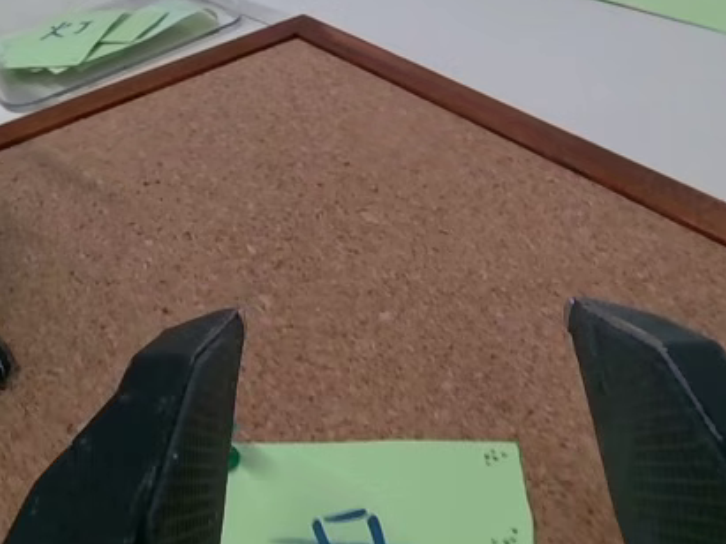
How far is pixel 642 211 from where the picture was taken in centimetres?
22.8

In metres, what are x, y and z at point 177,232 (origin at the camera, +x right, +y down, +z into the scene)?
(-0.063, -0.013, 0.231)

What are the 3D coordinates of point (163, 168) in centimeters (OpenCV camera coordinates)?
(-7.7, -4.0, 26.2)

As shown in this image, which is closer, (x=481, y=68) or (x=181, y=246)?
(x=181, y=246)

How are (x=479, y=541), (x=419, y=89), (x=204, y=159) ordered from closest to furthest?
(x=479, y=541) < (x=204, y=159) < (x=419, y=89)

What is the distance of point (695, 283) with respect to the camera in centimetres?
20.2

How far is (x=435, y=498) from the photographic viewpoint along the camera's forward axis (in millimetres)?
154

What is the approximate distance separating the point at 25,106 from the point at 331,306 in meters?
0.223

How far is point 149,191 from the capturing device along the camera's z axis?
251mm

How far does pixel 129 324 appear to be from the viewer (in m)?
0.199

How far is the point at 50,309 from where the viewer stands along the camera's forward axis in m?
0.206

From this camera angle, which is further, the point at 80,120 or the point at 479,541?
the point at 80,120

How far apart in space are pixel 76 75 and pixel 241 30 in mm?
92

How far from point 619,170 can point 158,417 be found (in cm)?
21.1

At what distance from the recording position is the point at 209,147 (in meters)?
0.272

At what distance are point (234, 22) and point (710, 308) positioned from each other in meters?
0.299

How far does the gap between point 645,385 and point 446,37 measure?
307mm

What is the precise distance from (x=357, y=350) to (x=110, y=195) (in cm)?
12.2

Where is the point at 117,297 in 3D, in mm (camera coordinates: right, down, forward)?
(-75, 8, 208)

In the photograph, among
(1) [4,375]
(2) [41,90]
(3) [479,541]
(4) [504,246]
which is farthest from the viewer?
(2) [41,90]

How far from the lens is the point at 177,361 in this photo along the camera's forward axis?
7.8 cm

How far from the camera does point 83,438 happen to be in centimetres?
6.8

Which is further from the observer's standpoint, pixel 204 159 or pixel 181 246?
pixel 204 159
